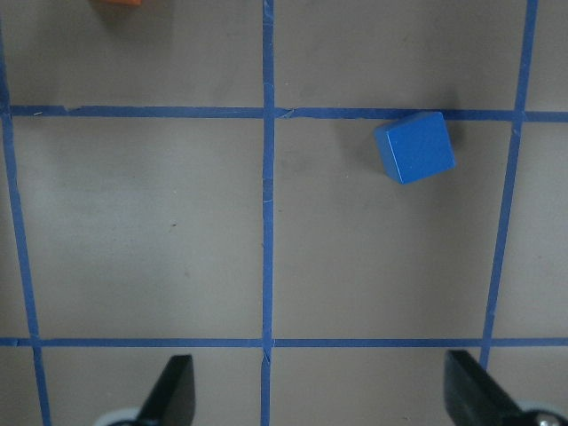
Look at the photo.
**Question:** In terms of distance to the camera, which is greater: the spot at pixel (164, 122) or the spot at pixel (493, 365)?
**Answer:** The spot at pixel (493, 365)

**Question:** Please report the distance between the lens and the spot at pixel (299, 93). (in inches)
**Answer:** 15.2 inches

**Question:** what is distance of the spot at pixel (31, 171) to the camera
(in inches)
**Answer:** 15.6 inches

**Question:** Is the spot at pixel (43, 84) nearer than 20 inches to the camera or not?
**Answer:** Yes

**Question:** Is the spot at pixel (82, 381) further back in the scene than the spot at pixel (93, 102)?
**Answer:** Yes

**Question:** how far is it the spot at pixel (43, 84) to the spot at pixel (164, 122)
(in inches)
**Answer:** 4.5 inches

